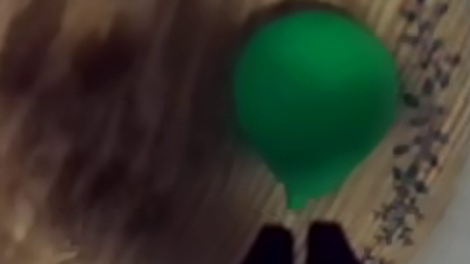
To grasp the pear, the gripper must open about 64 millimetres.
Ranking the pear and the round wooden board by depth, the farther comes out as the round wooden board.
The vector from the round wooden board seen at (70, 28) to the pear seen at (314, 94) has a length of 121 millimetres.
